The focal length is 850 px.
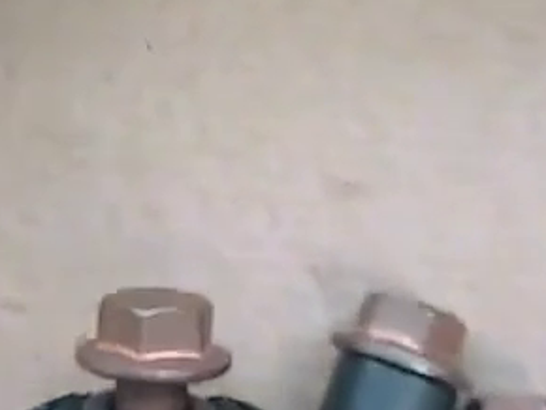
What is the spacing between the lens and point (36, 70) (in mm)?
180

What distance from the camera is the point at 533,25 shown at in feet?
0.51

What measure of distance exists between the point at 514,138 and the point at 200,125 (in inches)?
2.32

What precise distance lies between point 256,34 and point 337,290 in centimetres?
5.3

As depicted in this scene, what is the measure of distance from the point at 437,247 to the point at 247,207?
0.118 ft

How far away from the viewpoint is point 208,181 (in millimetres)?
163

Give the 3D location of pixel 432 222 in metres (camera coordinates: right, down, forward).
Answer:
(0.028, 0.003, 0.150)

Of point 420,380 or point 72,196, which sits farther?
point 72,196

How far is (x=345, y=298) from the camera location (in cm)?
15.1

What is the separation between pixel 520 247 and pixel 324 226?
0.03 meters

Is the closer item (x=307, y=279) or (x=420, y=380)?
(x=420, y=380)

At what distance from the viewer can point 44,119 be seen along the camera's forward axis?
17.7 centimetres

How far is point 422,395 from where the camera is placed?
124 millimetres

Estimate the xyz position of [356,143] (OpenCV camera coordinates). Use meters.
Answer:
(0.015, -0.011, 0.158)

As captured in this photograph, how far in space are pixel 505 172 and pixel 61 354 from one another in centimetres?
8.9

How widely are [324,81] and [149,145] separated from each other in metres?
0.04

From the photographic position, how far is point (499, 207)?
0.15 meters

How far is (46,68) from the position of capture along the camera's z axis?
0.18 metres

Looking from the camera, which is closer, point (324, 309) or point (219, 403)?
point (219, 403)

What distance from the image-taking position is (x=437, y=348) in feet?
0.42

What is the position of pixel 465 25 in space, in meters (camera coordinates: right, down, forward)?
(0.035, -0.033, 0.158)
